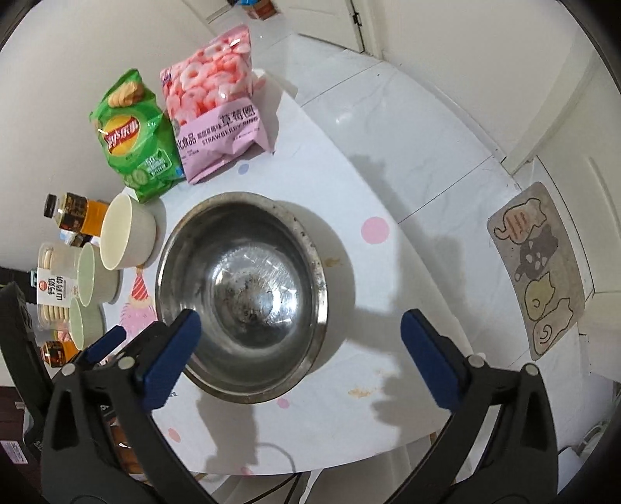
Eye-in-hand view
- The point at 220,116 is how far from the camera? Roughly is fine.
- Approximately 21 centimetres.
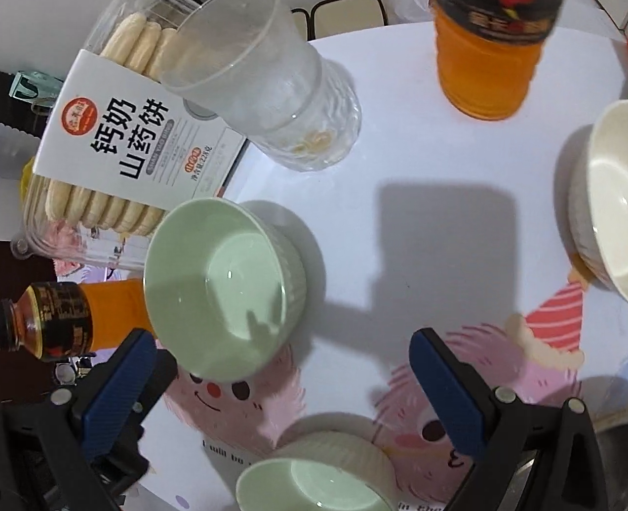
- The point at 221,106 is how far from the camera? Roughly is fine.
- Approximately 13 centimetres.
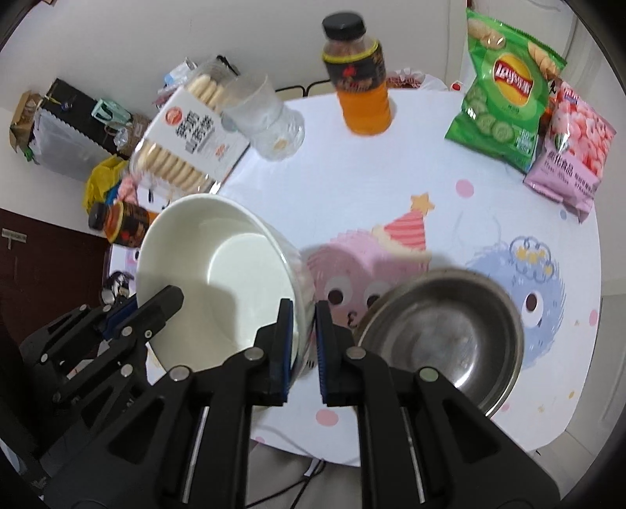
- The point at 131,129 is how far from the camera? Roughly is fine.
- Approximately 101 centimetres.
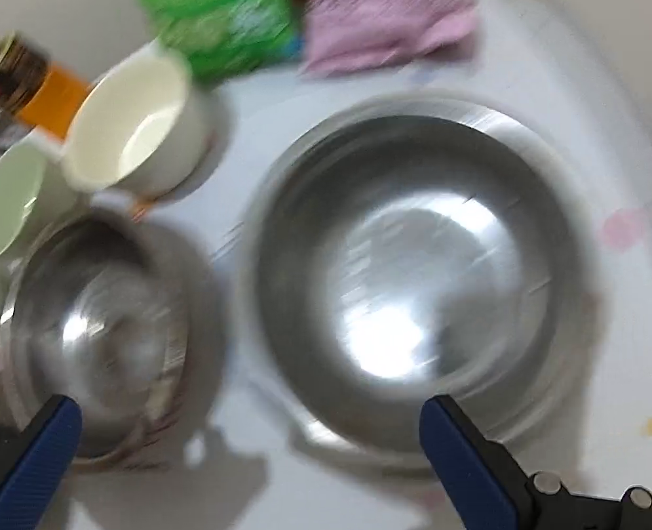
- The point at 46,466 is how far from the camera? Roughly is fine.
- Approximately 7 centimetres.
